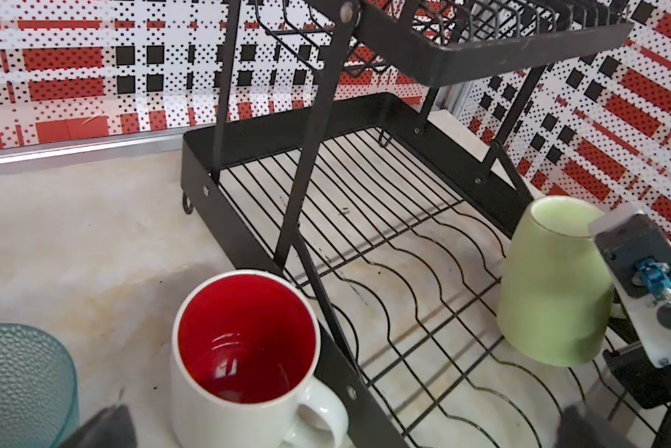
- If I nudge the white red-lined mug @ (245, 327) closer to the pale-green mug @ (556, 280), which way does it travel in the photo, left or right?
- Right.
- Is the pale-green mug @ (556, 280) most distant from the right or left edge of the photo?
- Left.
